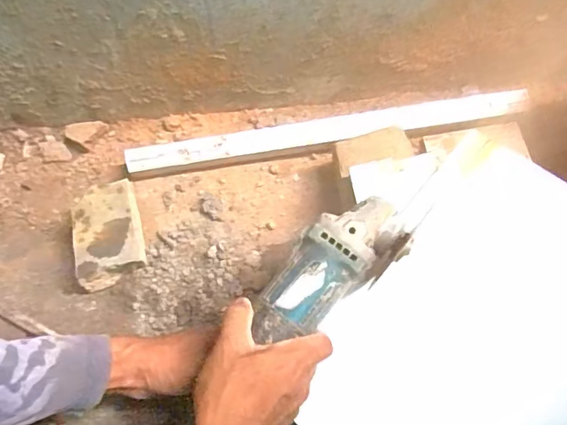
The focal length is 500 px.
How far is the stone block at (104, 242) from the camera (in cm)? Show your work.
Edge pixels: (109, 183), (109, 287)
Physical size ≈ 12.4 cm
Size in pixels = 287 − 183 = 104 px
Depth = focal length × physical size / size in pixels = 500 × 12.4 / 104 = 59.6 cm
